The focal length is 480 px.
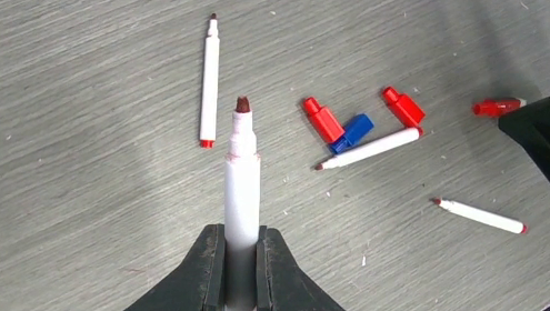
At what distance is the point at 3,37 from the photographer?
27.8 cm

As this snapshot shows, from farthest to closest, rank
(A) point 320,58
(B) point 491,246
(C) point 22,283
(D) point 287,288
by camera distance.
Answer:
(B) point 491,246, (A) point 320,58, (C) point 22,283, (D) point 287,288

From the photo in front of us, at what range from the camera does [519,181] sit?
0.399 m

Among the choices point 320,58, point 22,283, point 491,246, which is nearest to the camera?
point 22,283

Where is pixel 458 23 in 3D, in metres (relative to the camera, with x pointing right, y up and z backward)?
(0.139, 0.100, -0.381)

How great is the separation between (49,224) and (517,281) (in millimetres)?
359

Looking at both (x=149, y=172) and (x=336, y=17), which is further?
(x=336, y=17)

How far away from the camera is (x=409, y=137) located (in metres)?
0.356

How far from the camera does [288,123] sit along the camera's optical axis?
33.5cm

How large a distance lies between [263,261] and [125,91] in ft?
0.727

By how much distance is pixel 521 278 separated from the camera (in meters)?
0.399

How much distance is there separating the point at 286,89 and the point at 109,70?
11.7cm

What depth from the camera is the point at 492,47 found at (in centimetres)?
39.1

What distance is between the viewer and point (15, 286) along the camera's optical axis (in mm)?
277

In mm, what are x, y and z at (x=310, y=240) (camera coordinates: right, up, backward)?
(25, -60, -339)

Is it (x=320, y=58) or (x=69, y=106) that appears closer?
(x=69, y=106)

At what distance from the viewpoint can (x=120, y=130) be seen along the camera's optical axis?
298 millimetres

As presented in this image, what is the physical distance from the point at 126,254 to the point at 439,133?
0.805ft

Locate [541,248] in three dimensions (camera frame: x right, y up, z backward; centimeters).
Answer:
(22.0, -7.7, -40.6)

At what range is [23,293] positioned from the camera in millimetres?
278

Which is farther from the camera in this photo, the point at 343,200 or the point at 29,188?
the point at 343,200

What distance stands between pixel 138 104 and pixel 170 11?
64 mm

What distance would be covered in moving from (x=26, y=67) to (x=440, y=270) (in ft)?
1.064
